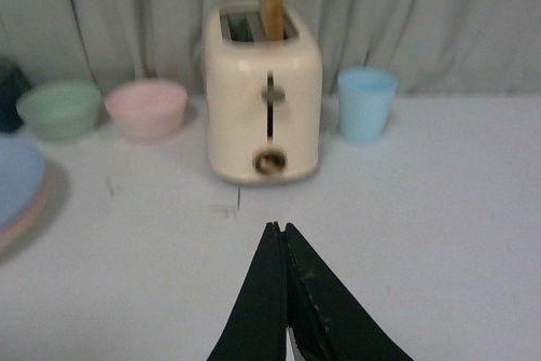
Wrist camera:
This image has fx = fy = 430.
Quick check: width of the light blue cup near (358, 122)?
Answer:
Probably around 66mm.
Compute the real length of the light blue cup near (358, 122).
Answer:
That's around 104mm.
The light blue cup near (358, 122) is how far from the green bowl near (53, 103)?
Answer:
Close to 455mm.
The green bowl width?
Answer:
It's about 113mm across.
